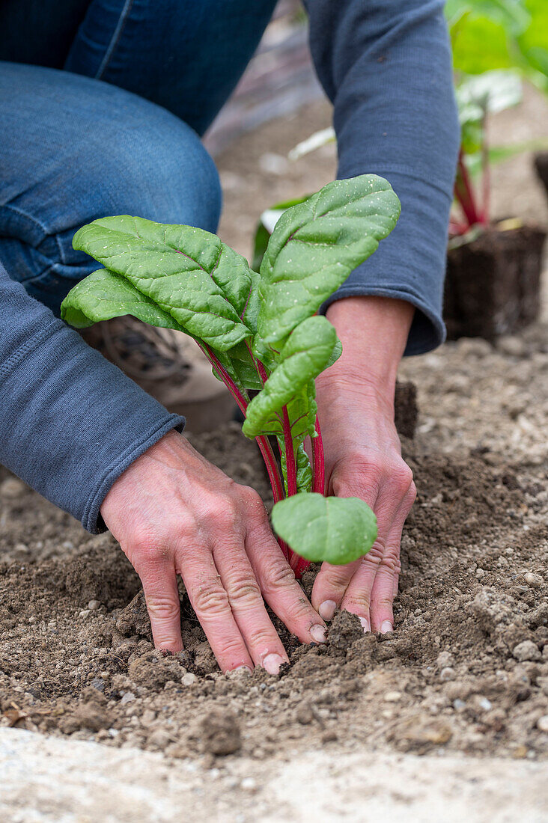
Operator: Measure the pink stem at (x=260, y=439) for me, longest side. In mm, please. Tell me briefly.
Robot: 128 millimetres, roughly.
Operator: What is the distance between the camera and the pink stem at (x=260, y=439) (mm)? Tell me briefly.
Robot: 629 millimetres from the camera.
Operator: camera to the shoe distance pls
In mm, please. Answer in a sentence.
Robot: It's 948 millimetres away.
